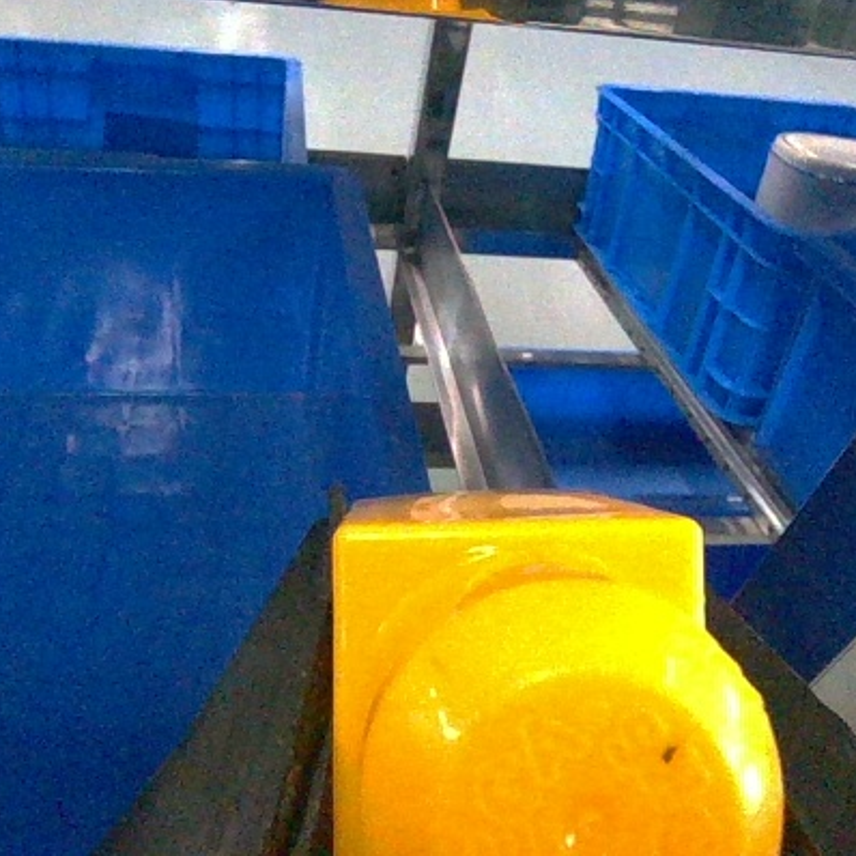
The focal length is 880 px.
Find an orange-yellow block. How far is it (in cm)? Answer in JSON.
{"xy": [540, 687], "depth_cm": 6.1}
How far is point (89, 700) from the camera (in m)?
0.422
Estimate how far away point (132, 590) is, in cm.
47.5
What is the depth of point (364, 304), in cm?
42.3
